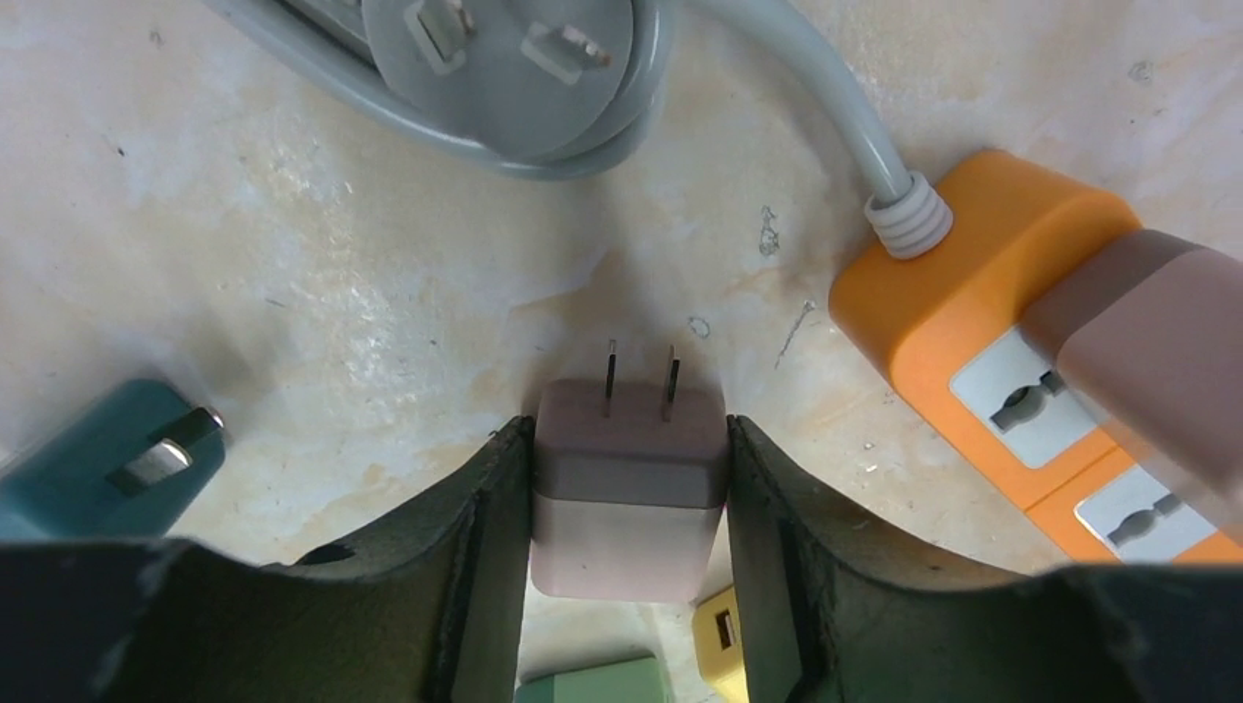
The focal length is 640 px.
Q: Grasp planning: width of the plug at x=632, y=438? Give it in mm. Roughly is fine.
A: Approximately 39 mm.
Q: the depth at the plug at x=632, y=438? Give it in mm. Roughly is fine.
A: Approximately 128 mm.
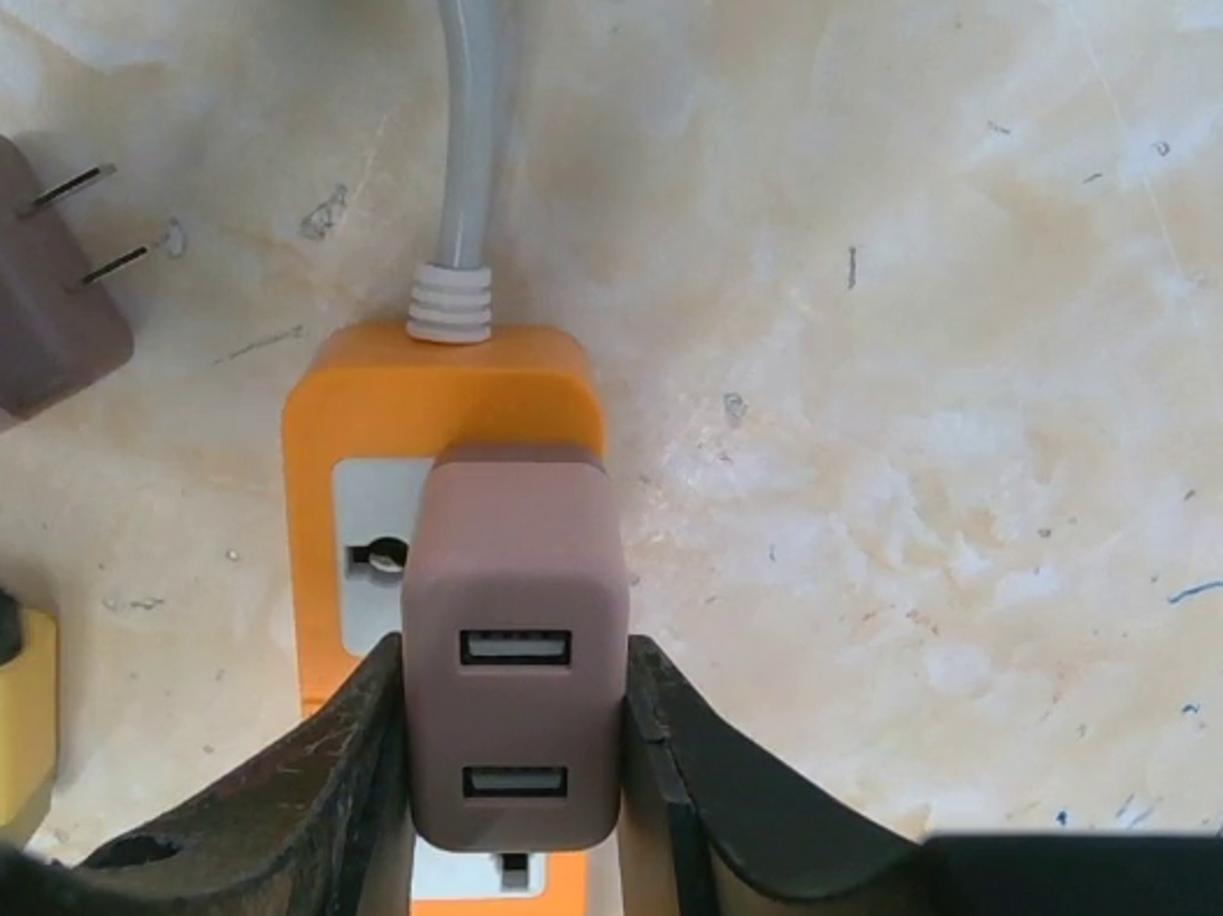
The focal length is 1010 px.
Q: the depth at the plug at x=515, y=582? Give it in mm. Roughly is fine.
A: Approximately 112 mm.
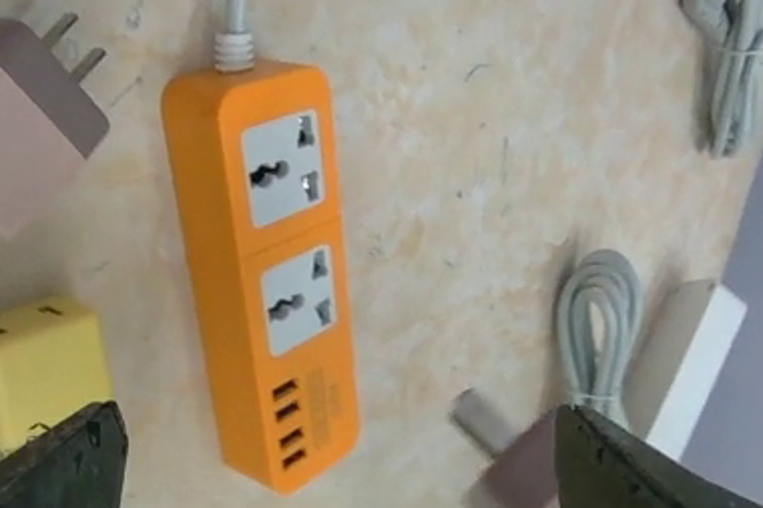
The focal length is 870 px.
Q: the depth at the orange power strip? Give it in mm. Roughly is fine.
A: Approximately 276 mm.
